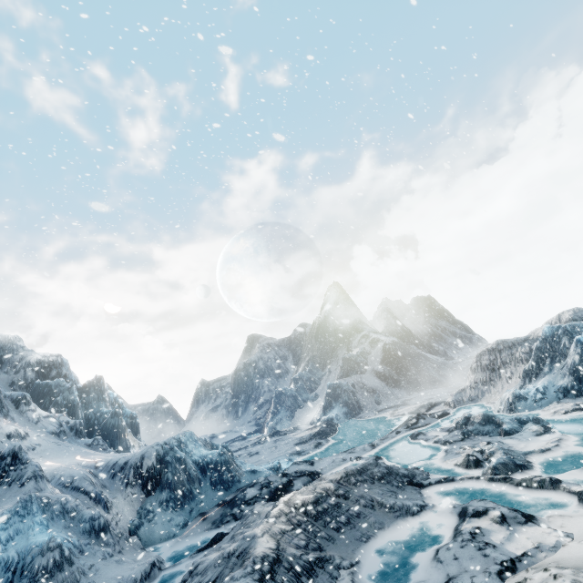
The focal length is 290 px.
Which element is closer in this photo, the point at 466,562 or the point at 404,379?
the point at 466,562

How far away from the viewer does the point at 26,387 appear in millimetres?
32562

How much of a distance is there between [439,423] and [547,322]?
50.9ft

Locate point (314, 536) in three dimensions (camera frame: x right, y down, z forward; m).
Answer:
(0.88, 9.26, 11.04)

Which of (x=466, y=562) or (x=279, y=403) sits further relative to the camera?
(x=279, y=403)

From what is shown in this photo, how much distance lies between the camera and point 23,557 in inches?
471

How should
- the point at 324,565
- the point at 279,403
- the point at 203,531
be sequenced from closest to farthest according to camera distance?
the point at 324,565 < the point at 203,531 < the point at 279,403

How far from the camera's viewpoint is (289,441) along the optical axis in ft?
127

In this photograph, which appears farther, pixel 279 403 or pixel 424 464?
pixel 279 403

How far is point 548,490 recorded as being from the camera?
10.6m

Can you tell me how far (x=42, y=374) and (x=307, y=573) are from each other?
3924cm

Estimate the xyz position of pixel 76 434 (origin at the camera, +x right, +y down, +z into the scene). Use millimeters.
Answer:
(-20928, 13997, 28438)

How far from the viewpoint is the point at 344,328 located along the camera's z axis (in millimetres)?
75875

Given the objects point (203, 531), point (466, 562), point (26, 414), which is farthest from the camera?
point (26, 414)

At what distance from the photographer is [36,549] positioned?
12125 millimetres

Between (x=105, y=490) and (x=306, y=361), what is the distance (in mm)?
58798

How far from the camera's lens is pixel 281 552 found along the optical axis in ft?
32.4

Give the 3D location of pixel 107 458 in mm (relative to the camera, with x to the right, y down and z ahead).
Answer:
(-14129, 12867, 22438)

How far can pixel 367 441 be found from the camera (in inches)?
1111

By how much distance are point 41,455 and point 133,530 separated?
38.9 feet

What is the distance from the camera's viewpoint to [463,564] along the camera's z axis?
8117 mm

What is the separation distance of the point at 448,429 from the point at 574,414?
7.54 m

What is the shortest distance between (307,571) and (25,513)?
13.3 meters
